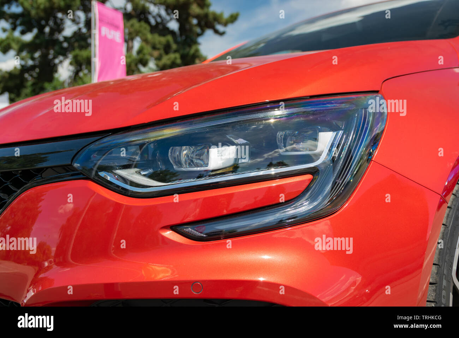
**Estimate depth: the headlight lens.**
roughly 103.1 cm

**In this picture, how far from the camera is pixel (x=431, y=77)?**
roughly 114.3 cm

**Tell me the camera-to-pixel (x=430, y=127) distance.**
roughly 107.6 cm

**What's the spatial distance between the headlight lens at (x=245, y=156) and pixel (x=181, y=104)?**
roughly 16.9 cm

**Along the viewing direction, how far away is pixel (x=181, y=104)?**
roughly 107.3 cm

